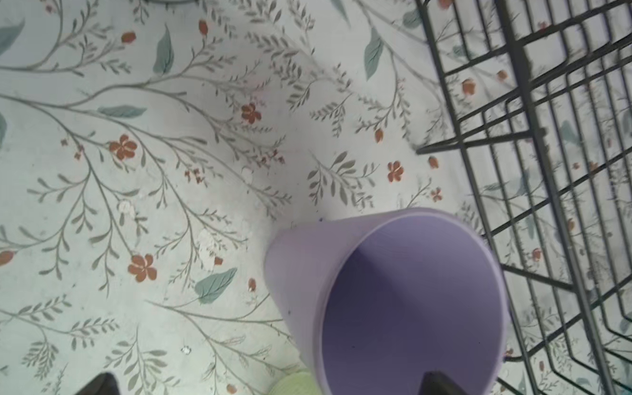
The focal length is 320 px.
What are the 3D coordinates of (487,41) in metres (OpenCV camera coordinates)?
(0.152, -0.131, 0.316)

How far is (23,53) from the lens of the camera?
0.177m

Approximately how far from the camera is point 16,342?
0.558ft

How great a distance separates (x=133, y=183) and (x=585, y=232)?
1.408 feet

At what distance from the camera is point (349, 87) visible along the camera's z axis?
264 mm

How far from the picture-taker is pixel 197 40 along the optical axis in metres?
0.218

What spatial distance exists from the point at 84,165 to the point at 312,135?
6.24 inches

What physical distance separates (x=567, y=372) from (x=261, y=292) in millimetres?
333

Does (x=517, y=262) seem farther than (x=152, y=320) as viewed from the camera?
Yes

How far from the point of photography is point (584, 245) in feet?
1.195

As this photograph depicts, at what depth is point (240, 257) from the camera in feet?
0.741

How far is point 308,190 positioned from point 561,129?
27.5cm

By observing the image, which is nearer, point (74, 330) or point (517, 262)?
point (74, 330)

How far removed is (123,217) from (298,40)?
0.175m

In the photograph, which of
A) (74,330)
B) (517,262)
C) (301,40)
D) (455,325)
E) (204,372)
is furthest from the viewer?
(517,262)

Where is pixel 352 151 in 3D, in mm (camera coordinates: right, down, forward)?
(27, -34, 264)

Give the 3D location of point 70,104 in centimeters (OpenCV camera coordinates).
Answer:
(-15.6, -5.5, 18.6)

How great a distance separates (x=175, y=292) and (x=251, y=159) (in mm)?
102

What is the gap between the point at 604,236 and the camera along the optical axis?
1.231ft

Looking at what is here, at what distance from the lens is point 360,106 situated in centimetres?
26.7

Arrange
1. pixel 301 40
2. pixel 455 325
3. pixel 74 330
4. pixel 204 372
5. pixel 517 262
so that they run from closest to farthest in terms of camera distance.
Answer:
pixel 455 325 < pixel 74 330 < pixel 204 372 < pixel 301 40 < pixel 517 262

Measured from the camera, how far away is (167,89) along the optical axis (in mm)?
209

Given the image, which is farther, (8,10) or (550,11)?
(550,11)
